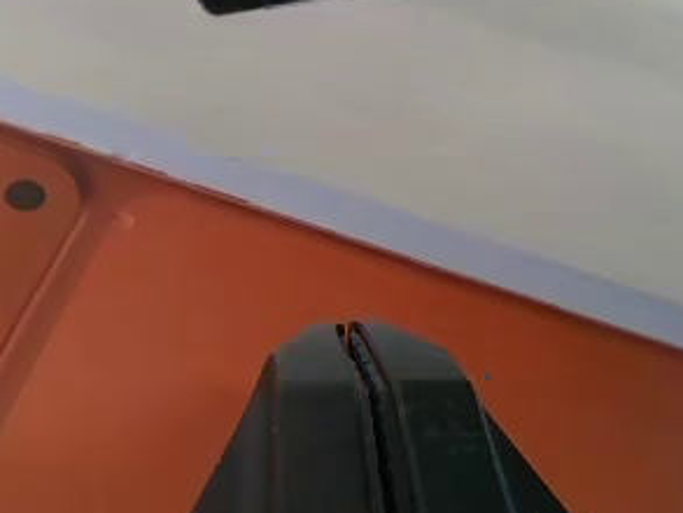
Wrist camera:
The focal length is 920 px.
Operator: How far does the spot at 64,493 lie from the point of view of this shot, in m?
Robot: ~0.108 meters
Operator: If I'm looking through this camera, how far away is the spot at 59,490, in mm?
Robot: ~108 millimeters
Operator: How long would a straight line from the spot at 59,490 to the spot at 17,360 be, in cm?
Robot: ~2.0 centimeters
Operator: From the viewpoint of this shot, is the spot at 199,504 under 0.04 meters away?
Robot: no
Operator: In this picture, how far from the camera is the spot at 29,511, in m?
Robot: ~0.105 meters
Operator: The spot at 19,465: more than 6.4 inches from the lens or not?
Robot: no
